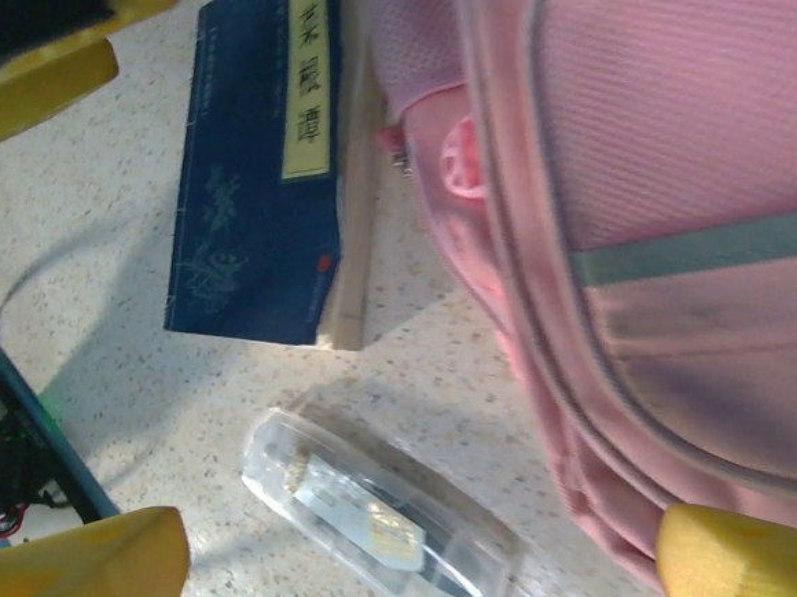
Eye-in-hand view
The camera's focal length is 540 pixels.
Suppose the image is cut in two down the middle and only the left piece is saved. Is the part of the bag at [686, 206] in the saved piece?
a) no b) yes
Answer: a
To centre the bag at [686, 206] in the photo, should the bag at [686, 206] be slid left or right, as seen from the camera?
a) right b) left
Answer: b
